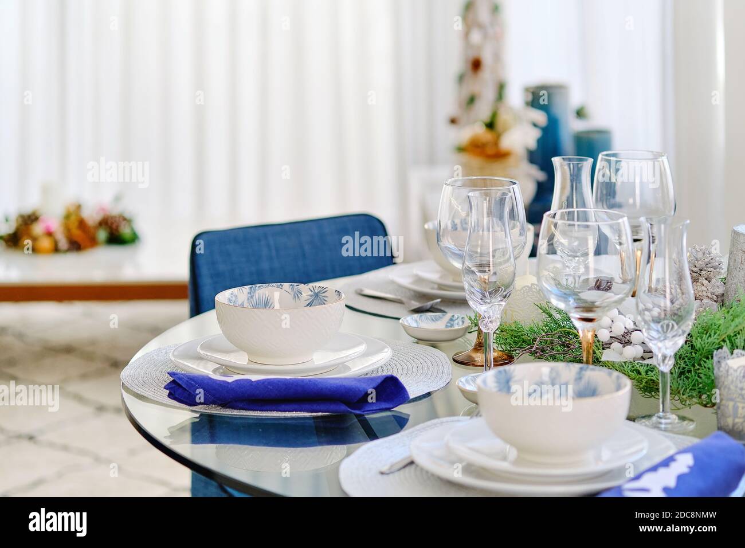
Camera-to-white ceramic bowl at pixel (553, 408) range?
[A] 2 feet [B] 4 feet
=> [B] 4 feet
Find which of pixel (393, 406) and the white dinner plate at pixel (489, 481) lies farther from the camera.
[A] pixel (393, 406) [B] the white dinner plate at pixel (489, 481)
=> [A] pixel (393, 406)
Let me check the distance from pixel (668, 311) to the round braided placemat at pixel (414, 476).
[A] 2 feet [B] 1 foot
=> [B] 1 foot
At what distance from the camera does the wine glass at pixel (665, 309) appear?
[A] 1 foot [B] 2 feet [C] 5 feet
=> [C] 5 feet
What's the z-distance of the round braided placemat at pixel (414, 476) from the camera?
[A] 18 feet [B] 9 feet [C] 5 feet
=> [C] 5 feet
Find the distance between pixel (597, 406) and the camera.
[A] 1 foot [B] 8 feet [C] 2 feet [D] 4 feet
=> [D] 4 feet
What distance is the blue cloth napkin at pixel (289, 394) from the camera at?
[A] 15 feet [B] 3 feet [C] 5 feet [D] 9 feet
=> [C] 5 feet
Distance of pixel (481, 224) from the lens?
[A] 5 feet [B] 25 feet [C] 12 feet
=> [A] 5 feet
